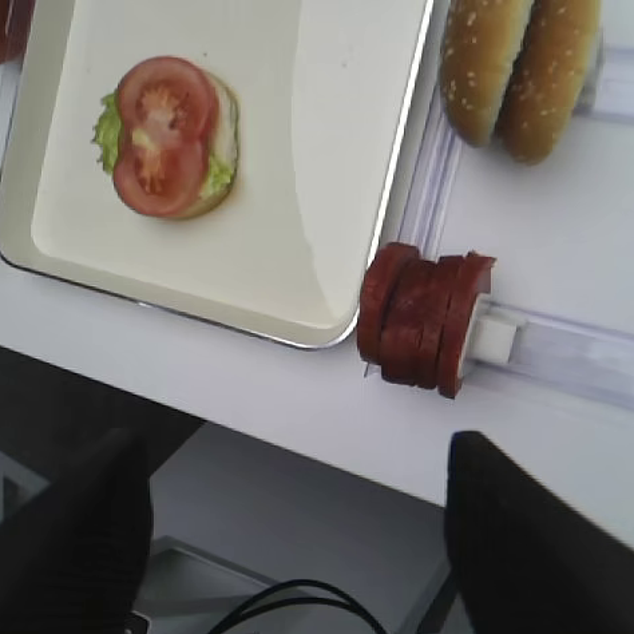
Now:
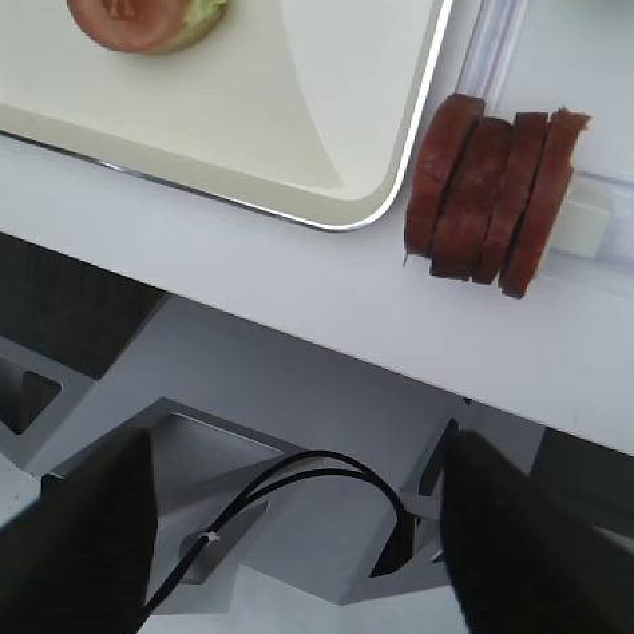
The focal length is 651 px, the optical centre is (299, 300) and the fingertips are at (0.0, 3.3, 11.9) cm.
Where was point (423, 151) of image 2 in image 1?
[366, 278]
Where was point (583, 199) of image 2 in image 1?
[495, 319]
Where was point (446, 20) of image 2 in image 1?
[388, 193]
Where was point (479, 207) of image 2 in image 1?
[412, 322]
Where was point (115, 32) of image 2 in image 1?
[147, 203]
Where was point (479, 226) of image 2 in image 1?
[413, 337]
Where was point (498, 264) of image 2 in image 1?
[432, 368]
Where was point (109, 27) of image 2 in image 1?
[142, 199]
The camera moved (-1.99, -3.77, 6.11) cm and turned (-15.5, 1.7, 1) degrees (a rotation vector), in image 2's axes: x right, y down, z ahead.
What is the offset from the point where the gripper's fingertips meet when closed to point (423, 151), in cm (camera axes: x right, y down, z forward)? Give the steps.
In image 1: (366, 278)
Lens distortion: small
Corrected for the turn = (366, 278) rotated by (15.5, -1.7, -1) degrees = (347, 95)
Disparity in x = 347 - 423 = -76 px
Pixels from centre = 347 - 299 = 48 px
Depth = (focal length * move right - pixels from centre * move ahead) / disparity = (651 * (-1.99) - 48 * 6.11) / (-76) = (-1295.49 - 293.28) / (-76) = -1588.77 / (-76) = 20.9 cm
Right of the camera = (x - centre x) * depth / focal length = (423 - 299) * 20.9 / 651 = 4.0 cm
Down from the camera = (y - centre y) * depth / focal length = (151 - 300) * 20.9 / 651 = -4.8 cm
Offset = (right, down, depth) - fingertips = (4.0, -4.8, 20.9) - (0.0, 3.3, 11.9) = (4.0, -8.1, 9.0) cm
Is that point where the fingertips would close? no
